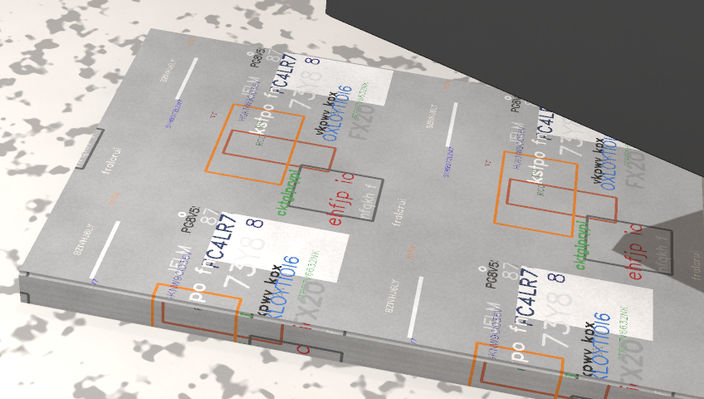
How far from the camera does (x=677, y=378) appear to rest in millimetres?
400

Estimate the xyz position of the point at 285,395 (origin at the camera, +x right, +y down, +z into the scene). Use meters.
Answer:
(-0.019, 0.055, 0.398)

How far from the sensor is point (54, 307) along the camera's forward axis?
41.6 centimetres

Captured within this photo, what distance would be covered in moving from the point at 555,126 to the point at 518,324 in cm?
10.4

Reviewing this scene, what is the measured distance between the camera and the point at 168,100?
0.48 metres

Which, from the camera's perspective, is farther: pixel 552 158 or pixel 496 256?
pixel 552 158

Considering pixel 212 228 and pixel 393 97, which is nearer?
pixel 212 228

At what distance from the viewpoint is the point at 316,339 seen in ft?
1.33

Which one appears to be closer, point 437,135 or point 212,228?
point 212,228

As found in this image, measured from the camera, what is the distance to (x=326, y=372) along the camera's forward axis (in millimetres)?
406

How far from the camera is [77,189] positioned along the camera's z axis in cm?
44.2

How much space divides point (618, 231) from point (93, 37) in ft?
0.70

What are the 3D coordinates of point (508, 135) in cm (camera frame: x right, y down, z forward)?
(5.4, -2.2, 48.5)

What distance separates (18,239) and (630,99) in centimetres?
22.1

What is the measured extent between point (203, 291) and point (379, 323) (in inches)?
2.06

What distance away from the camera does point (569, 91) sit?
0.30 meters

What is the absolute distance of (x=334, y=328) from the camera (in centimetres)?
40.3
